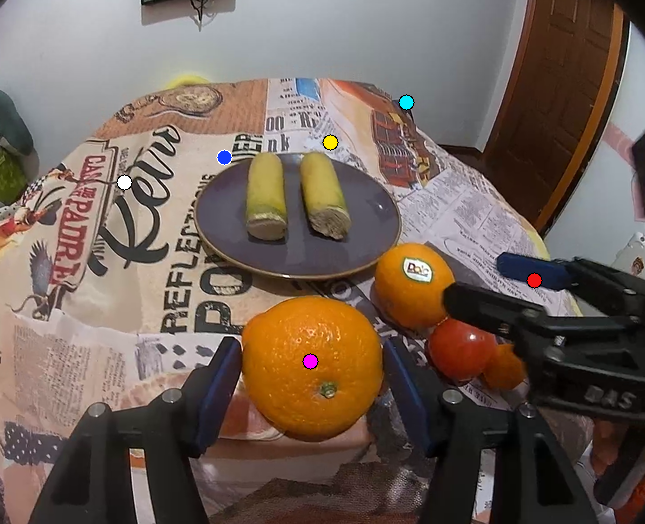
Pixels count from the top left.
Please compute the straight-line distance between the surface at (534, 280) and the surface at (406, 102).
roughly 147.9 cm

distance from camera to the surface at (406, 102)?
roughly 128.2 cm

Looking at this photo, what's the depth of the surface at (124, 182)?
roughly 25.7 cm

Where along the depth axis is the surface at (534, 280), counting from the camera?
roughly 14.3 cm

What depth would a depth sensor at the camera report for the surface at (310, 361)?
roughly 10.2 cm

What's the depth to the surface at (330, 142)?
roughly 38.7 cm

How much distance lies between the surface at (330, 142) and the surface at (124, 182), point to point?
roughly 29.2 cm

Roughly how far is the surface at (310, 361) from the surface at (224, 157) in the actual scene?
roughly 32.4 cm

